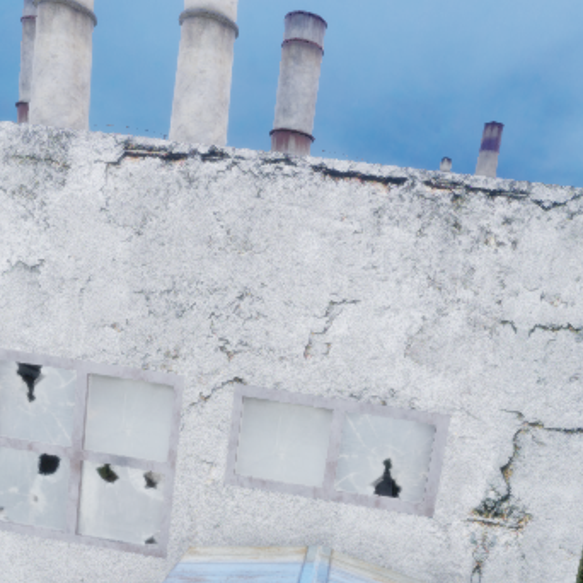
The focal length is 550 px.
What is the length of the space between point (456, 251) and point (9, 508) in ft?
43.1

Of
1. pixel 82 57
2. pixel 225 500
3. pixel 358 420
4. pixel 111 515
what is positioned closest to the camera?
pixel 225 500

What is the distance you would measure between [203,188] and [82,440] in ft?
11.8

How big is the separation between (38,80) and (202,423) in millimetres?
26079

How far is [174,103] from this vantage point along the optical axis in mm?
27416

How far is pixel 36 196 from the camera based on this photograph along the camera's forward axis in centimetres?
724

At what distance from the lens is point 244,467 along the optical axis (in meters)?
14.4

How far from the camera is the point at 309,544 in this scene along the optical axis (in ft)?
21.6

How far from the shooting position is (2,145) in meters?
7.32

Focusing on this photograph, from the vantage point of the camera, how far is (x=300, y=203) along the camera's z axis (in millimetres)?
6782

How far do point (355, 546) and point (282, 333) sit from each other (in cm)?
287

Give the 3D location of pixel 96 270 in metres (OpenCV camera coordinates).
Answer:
(-2.43, -0.21, 7.10)

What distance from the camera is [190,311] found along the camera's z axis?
22.7 feet

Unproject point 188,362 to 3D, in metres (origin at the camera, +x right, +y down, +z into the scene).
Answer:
(-1.29, 0.93, 6.89)

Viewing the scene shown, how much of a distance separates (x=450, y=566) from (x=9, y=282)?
21.9 feet

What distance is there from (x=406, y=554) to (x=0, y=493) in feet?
36.9

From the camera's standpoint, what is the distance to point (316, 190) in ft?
22.2

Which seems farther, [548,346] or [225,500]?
[225,500]

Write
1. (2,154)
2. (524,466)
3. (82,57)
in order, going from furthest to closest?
(82,57), (2,154), (524,466)

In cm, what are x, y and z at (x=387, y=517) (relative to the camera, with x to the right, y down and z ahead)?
(122, 285, 646)

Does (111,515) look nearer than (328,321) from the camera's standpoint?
No

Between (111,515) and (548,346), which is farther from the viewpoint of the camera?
(111,515)

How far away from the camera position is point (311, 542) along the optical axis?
6.57 metres
